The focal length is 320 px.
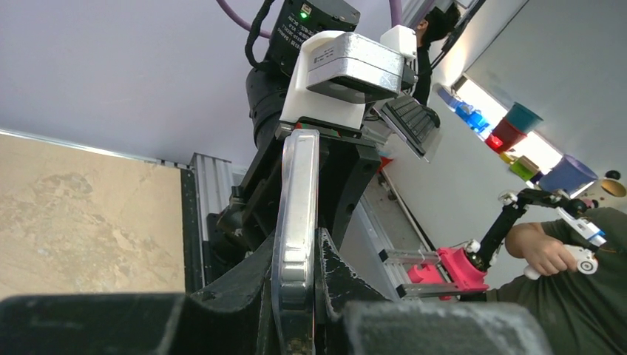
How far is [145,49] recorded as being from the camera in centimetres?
60.3

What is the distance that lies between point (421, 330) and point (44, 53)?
766 mm

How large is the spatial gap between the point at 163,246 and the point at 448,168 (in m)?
2.552

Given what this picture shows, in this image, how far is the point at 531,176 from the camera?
2138 millimetres

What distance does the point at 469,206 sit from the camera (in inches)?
98.08

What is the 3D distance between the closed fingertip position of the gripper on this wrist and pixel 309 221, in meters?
0.052

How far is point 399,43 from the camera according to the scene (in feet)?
0.631

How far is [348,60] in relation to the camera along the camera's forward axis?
0.528 ft

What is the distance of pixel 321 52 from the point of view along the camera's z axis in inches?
7.17

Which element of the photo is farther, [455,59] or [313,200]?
[455,59]

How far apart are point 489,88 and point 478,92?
0.092m

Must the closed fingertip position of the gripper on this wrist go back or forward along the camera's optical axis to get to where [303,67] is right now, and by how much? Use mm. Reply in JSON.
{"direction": "forward", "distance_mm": 47}

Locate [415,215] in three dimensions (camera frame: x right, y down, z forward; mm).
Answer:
(879, 322, 2886)

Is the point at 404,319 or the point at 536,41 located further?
the point at 536,41

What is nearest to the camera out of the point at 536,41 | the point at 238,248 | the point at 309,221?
the point at 309,221

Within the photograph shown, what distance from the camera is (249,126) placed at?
797 millimetres

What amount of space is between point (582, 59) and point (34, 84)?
9.557 feet

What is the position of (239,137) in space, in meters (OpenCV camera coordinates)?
(-0.204, -0.108, 0.816)

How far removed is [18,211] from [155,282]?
0.781ft

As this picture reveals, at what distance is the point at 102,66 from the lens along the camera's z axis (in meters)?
0.604

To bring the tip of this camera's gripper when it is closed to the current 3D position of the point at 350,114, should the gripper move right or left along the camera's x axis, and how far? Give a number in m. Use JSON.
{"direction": "right", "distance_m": 0.029}

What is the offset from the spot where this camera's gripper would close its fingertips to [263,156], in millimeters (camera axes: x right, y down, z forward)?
(-29, -40, 66)

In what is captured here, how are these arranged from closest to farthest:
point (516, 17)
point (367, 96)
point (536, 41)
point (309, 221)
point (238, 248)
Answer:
point (309, 221) → point (367, 96) → point (238, 248) → point (536, 41) → point (516, 17)

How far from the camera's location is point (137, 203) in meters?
0.625

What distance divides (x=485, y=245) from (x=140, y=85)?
105.8 centimetres

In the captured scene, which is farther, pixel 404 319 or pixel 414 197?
pixel 414 197

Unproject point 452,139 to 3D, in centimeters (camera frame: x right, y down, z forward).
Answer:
(116.0, -35.3, 274.8)
